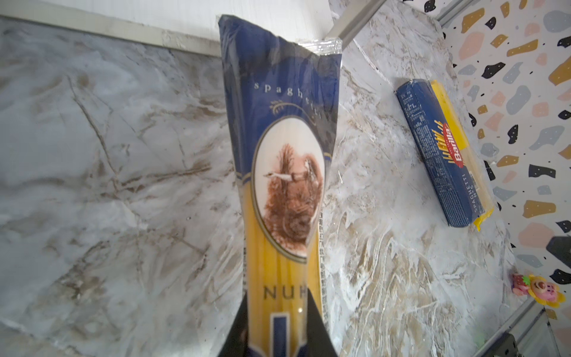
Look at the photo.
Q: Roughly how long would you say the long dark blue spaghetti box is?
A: 10.4 in.
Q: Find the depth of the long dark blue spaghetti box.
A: 14.1 in.
